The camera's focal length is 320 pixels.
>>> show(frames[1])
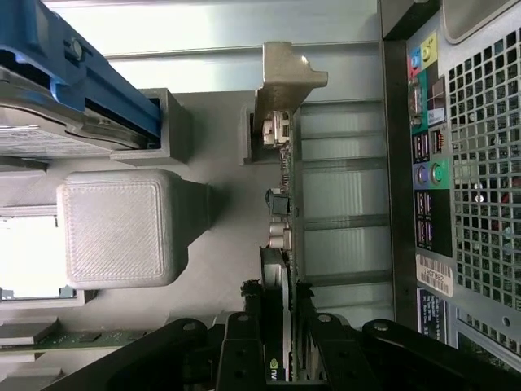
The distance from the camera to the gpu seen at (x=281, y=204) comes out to 14.5 centimeters.
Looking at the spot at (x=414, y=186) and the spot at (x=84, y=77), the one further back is the spot at (x=414, y=186).
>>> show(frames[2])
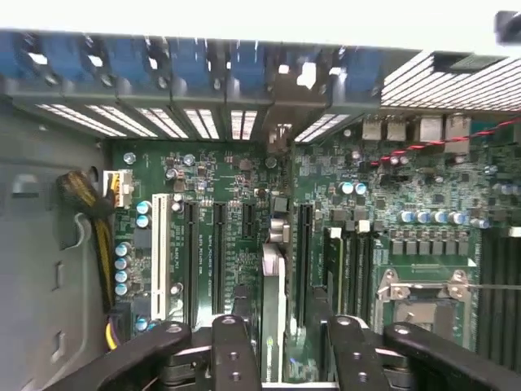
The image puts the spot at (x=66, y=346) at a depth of 18.1 centimeters.
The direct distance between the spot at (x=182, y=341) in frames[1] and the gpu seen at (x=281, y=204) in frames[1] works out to 7.3 centimeters.
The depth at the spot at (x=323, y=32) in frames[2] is 8.3 centimeters.
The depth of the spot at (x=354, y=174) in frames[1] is 22.1 centimeters.
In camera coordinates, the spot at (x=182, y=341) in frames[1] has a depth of 9.3 centimeters.
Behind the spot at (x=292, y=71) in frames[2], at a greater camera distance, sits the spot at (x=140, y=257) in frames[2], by 10.4 centimeters.
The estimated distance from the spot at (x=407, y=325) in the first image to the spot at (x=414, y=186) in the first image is 9.2 centimeters.
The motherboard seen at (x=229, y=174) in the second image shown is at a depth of 23.2 centimeters.
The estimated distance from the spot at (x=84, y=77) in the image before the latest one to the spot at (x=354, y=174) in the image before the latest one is 17.4 centimeters.
